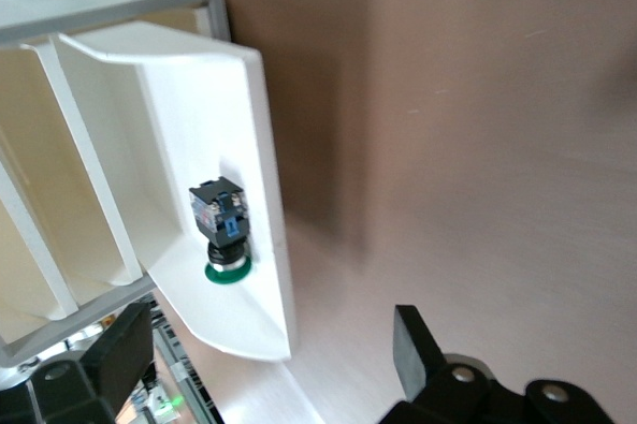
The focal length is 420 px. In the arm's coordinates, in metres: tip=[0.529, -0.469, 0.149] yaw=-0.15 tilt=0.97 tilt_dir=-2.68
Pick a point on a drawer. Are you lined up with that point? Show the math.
Drawer: at (264, 166)
Where the gripper would land if it went straight down: (475, 182)
Offset right in the image ≈ -0.094 m
Offset up in the image ≈ 0.003 m
Image right, in the arm's axes = (cos(yaw), sin(yaw)) = (cos(-0.15), sin(-0.15)) = (0.989, -0.149)
Image up, in the arm's axes = (-sin(yaw), cos(yaw)) = (0.149, 0.989)
Move = offset right · image right + offset up · image up = -0.094 · (0.989, -0.149) + 0.003 · (0.149, 0.989) = (-0.093, 0.017) m
Target = tip + move = (0.529, -0.469) + (-0.093, 0.017) = (0.436, -0.452) m
Length of the move = √((-0.093)² + 0.017²) = 0.095 m
Lined up (within 0.02 m)? 0.095 ≥ 0.02, so no
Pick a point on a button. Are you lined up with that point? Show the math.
Button: at (222, 227)
Where the gripper would land if it went straight down: (475, 182)
Offset right in the image ≈ -0.154 m
Offset up in the image ≈ -0.083 m
Image right, in the arm's axes = (cos(yaw), sin(yaw)) = (cos(-0.15), sin(-0.15)) = (0.989, -0.149)
Image up, in the arm's axes = (-sin(yaw), cos(yaw)) = (0.149, 0.989)
Move = offset right · image right + offset up · image up = -0.154 · (0.989, -0.149) + (-0.083) · (0.149, 0.989) = (-0.165, -0.059) m
Target = tip + move = (0.529, -0.469) + (-0.165, -0.059) = (0.364, -0.528) m
Length of the move = √((-0.165)² + (-0.059)²) = 0.175 m
Lined up (within 0.02 m)? 0.175 ≥ 0.02, so no
